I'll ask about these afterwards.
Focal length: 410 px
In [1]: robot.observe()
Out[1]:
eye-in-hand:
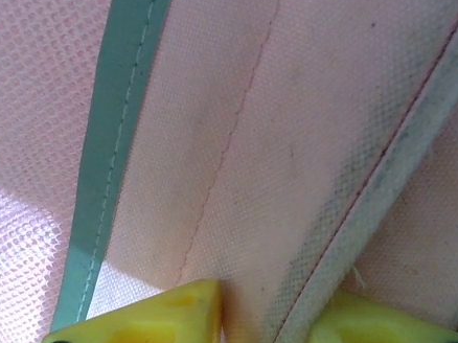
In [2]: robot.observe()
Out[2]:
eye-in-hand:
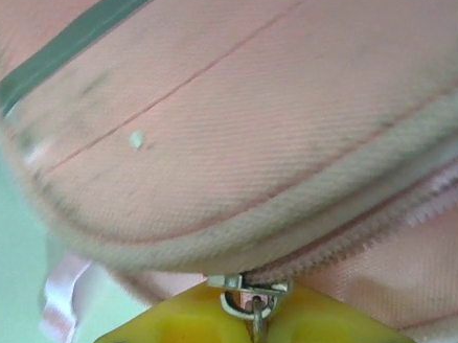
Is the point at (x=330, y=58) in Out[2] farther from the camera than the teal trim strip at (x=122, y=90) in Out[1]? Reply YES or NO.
NO.
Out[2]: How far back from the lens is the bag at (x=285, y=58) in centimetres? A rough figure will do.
7 centimeters.
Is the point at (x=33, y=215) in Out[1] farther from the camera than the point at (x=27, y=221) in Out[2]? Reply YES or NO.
NO.
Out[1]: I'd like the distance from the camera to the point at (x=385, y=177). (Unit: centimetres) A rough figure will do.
6 centimeters.
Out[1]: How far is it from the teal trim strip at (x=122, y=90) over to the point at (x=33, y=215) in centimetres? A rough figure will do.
4 centimeters.
